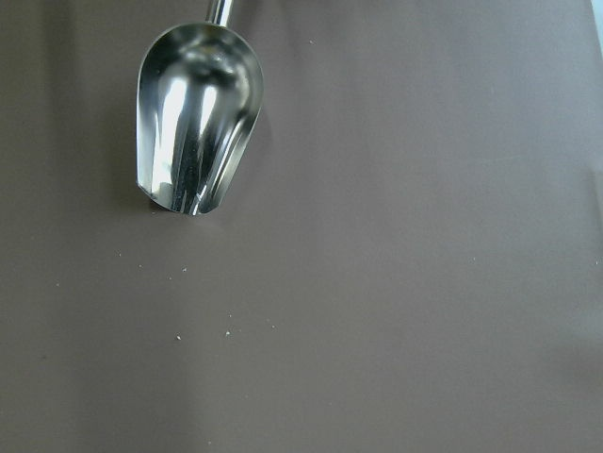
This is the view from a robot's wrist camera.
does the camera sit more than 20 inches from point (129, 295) nope
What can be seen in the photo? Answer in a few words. A shiny metal scoop and tiny pale specks
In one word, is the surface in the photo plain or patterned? Plain
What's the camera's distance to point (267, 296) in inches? Depth: 14.4 inches.
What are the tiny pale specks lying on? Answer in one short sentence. The specks are lying on the dark, greyish-brown surface.
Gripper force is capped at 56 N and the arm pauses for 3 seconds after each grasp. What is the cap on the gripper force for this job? 56 N
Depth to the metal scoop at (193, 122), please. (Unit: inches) I'd say 13.8 inches.
